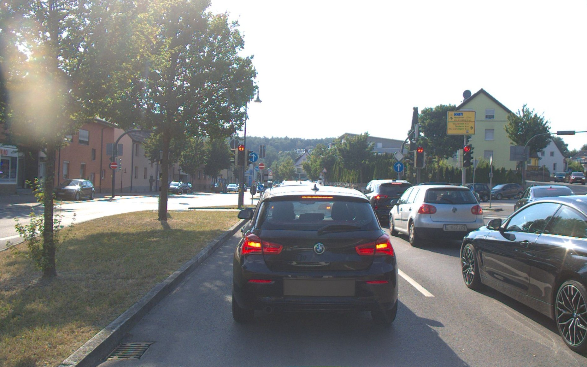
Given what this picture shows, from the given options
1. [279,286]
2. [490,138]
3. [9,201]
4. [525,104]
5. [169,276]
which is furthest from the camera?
[490,138]

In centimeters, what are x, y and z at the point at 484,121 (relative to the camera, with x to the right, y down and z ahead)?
(2597, -807, 6890)

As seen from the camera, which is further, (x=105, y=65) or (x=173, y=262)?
(x=173, y=262)

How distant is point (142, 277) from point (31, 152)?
29.5m

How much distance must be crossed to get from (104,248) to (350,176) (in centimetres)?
6013

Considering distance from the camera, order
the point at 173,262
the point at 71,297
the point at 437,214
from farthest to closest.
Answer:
the point at 437,214 > the point at 173,262 > the point at 71,297

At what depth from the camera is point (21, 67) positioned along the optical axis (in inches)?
243

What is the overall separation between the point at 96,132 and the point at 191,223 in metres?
38.2

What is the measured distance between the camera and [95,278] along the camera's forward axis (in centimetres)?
704

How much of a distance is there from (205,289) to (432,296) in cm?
317

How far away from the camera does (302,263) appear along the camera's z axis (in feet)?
16.0

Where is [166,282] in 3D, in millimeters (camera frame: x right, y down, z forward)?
(-1730, 1286, 6923)

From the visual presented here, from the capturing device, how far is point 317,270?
480cm

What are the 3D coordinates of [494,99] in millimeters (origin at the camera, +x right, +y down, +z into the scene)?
(27142, -10831, 68554)

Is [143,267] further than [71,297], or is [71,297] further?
[143,267]

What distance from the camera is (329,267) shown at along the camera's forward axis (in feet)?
15.9

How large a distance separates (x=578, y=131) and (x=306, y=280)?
54687 mm

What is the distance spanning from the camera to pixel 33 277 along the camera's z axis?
23.4 feet

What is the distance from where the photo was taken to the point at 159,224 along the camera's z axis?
639 inches

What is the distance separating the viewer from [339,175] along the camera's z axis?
76123 mm

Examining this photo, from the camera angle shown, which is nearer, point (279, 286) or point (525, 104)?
point (279, 286)

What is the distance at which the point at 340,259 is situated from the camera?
4863 mm

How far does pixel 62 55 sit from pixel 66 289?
273 centimetres
